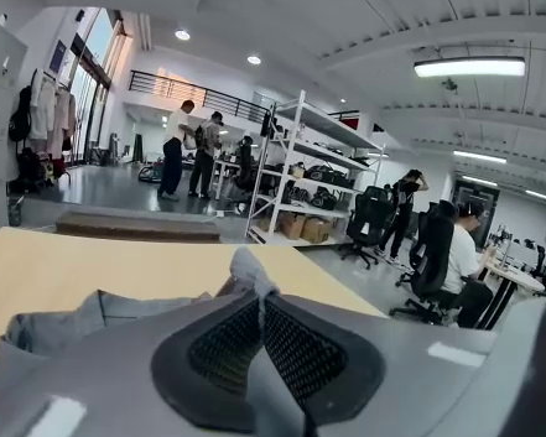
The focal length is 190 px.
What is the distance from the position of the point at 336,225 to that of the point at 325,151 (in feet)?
6.100

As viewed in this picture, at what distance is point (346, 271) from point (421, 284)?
1.080 meters

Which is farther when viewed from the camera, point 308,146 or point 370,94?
point 370,94

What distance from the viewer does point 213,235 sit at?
2.107 metres

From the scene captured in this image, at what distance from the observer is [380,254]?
3155mm

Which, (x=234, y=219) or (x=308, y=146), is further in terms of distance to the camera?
(x=234, y=219)

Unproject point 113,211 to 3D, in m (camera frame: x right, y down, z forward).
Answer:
(-1.847, -0.057, 1.735)

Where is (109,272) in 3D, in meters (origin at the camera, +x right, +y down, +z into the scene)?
(-0.352, 0.127, 0.316)

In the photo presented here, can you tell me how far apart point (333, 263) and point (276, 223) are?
98.4 centimetres

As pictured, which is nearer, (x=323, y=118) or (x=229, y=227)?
(x=323, y=118)

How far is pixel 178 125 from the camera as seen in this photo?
2.427 metres

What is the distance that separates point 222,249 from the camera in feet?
1.931

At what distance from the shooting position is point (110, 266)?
334 millimetres

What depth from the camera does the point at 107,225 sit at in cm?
148.7

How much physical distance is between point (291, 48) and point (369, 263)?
132.49 inches

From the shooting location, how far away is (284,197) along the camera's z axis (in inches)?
91.06

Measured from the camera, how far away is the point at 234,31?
183.5 cm

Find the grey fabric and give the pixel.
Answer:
[258,285]
